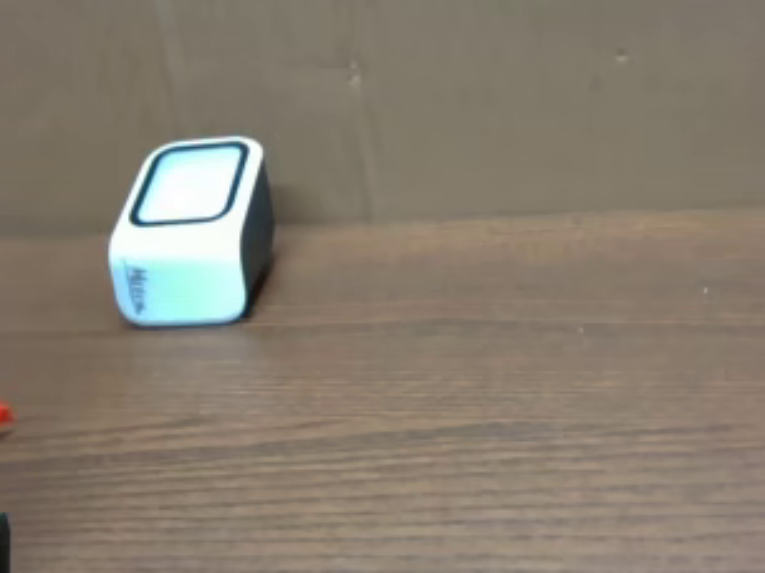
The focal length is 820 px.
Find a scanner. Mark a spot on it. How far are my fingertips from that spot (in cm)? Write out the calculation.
Where the fingertips would meet: at (392, 557), depth ~ 9.5 cm
Scanner: at (193, 230), depth ~ 52.5 cm
Ahead = object depth - fingertip depth = 52.5 - 9.5 = 43.0 cm
Right of the fingertips ~ -12.8 cm
Down from the fingertips ~ -5.1 cm
Straight-line distance = sqrt(ahead**2 + right**2 + down**2) = sqrt(43.0**2 + (-12.8)**2 + (-5.1)**2) = 45.2 cm
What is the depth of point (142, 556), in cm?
36.0
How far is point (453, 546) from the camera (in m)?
0.342
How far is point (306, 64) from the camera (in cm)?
62.5
